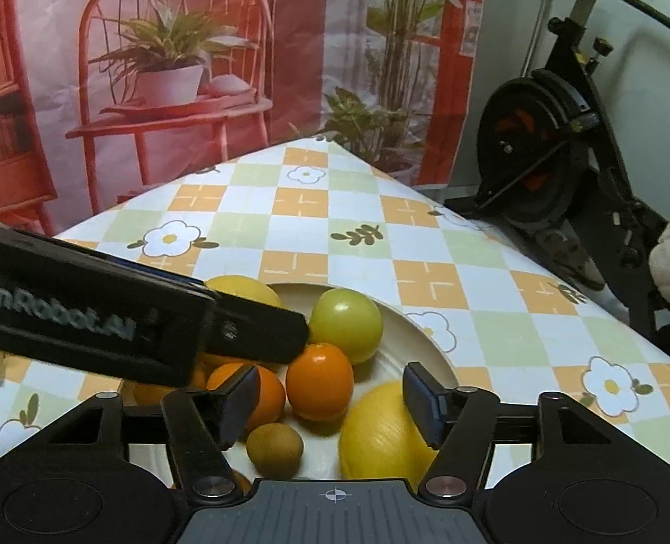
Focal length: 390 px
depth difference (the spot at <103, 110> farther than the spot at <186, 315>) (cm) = 59
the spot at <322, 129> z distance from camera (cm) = 87
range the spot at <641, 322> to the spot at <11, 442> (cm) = 111
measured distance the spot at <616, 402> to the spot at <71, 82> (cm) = 97
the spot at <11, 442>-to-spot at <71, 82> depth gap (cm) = 43
